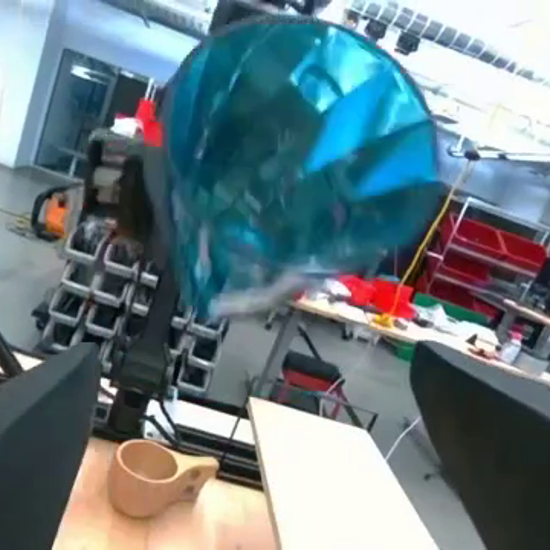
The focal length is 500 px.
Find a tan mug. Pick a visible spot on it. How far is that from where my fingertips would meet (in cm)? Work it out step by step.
Where the fingertips would meet: at (254, 362), depth: about 10.9 cm
Tan mug: at (159, 478), depth: about 65.9 cm
Forward = object depth - fingertip depth = 65.9 - 10.9 = 55.0 cm
Right of the fingertips: about -7.3 cm
Down from the fingertips: about 25.1 cm
Distance = sqrt(forward^2 + right^2 + down^2) = sqrt(55.0^2 + (-7.3)^2 + 25.1^2) = 60.9 cm
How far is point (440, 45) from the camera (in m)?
4.224
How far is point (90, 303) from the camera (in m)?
2.385
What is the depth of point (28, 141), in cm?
550.5
